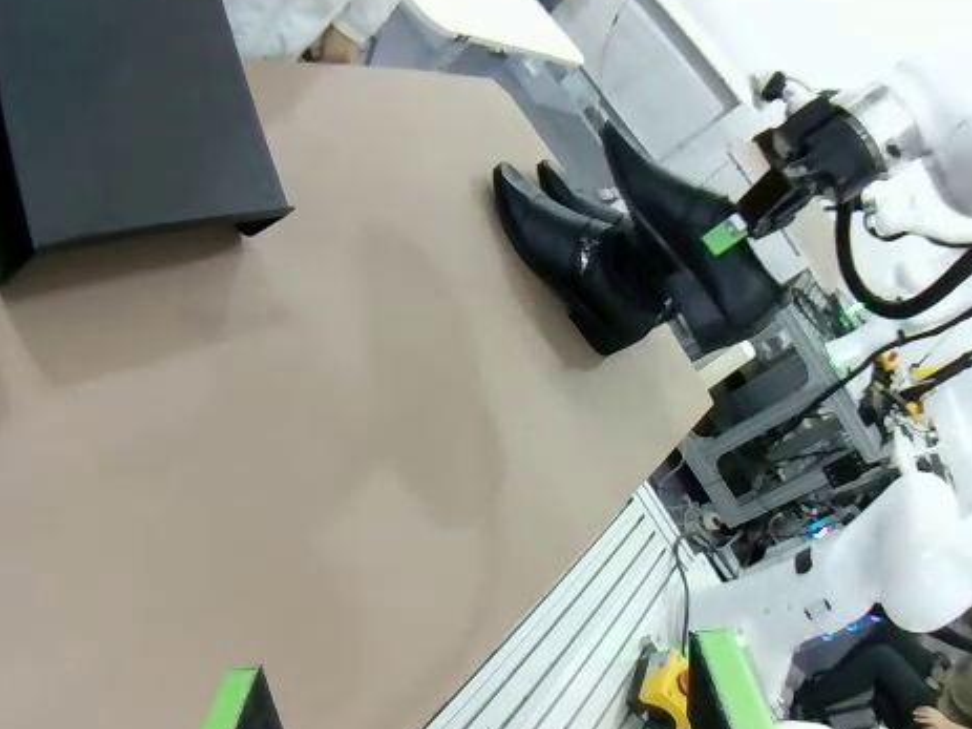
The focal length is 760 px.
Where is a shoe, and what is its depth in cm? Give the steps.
Location: (586, 259)
Opposite edges: (540, 276), (606, 223)
Span in the image = √((606 − 540)² + (276 − 223)²) = 85 px
Physical span ≈ 10.0 cm
Distance from the camera = focal length × physical span / span in the image = 760 × 10.0 / 85 = 89.4 cm
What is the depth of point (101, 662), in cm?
37.1
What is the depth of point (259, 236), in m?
0.595
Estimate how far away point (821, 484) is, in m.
2.624
